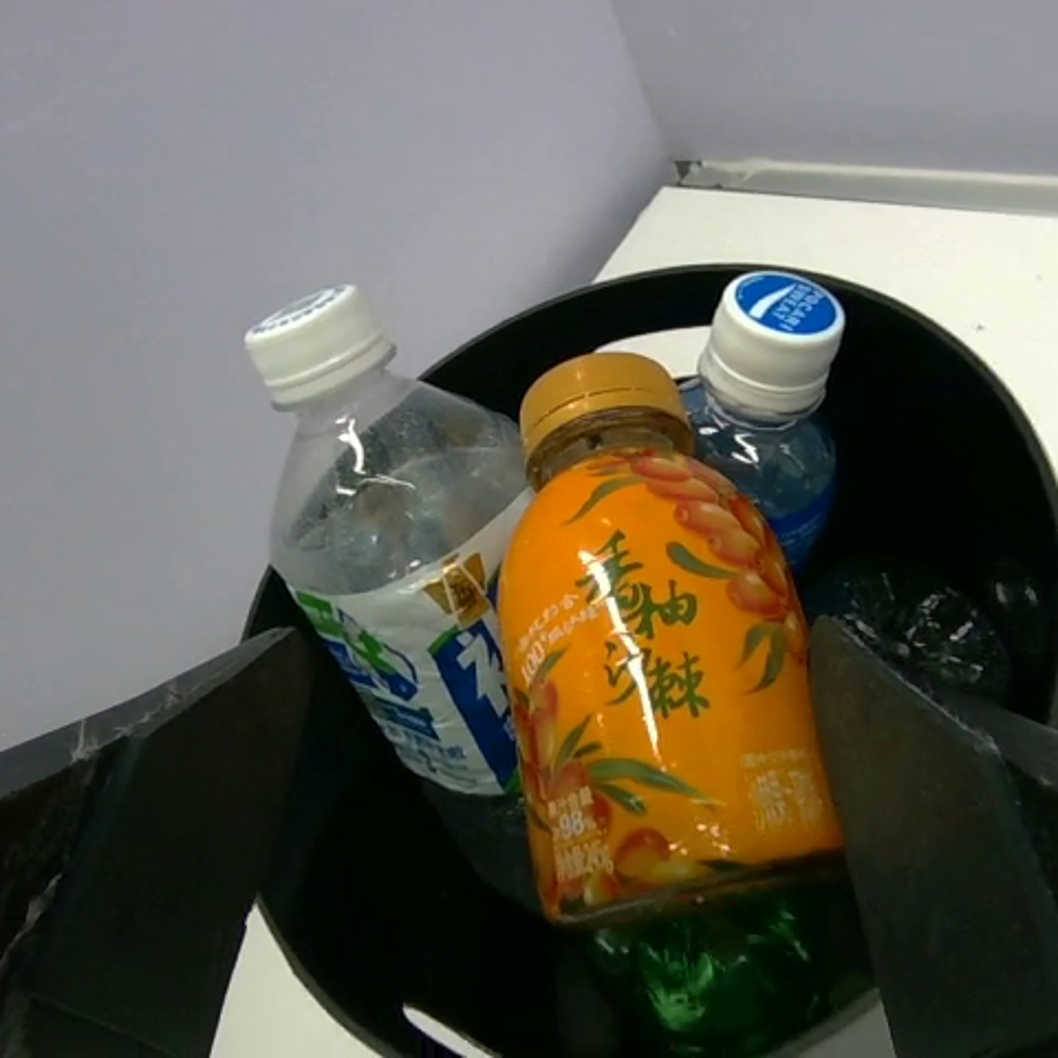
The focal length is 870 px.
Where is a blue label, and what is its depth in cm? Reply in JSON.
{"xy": [785, 303], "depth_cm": 20.3}
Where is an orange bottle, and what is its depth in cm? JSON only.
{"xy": [653, 627], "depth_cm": 15.3}
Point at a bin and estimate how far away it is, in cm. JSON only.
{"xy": [384, 915], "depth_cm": 20.7}
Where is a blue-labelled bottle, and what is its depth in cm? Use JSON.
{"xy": [754, 395], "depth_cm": 20.7}
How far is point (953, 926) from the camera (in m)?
0.09
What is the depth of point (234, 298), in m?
0.48
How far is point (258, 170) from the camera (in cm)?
46.8
